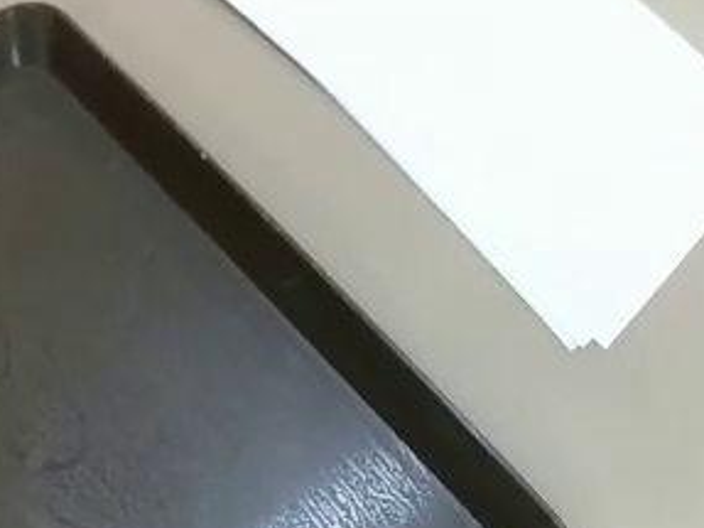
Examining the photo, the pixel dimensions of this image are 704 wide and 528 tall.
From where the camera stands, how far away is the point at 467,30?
1.633 feet

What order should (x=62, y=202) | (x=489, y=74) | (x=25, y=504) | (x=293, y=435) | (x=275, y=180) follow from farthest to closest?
1. (x=489, y=74)
2. (x=275, y=180)
3. (x=62, y=202)
4. (x=293, y=435)
5. (x=25, y=504)

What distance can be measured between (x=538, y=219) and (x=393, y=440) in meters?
0.144

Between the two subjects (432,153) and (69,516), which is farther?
(432,153)

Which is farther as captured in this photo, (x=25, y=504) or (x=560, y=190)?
(x=560, y=190)

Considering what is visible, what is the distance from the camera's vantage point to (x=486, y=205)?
449 mm

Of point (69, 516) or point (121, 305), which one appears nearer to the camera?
point (69, 516)

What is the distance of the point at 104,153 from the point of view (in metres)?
0.419

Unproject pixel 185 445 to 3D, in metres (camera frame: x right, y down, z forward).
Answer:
(-0.071, 0.076, 0.366)

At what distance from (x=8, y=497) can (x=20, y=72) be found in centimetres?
21.7

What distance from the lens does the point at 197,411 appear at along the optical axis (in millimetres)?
374

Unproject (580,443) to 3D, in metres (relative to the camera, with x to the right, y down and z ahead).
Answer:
(0.109, 0.083, 0.405)

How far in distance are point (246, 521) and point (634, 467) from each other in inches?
7.35

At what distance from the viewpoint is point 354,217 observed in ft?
1.420

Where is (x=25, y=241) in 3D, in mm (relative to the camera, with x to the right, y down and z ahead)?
(-150, -13, 392)

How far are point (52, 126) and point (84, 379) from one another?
13.3 centimetres

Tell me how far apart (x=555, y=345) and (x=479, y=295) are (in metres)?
0.044

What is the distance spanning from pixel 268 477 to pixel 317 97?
20.1 centimetres

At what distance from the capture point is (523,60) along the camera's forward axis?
496 millimetres

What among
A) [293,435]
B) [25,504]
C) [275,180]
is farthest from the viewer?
[275,180]

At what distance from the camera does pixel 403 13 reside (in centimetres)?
49.4

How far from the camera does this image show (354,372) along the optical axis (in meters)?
0.388

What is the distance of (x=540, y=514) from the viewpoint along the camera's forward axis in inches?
14.07
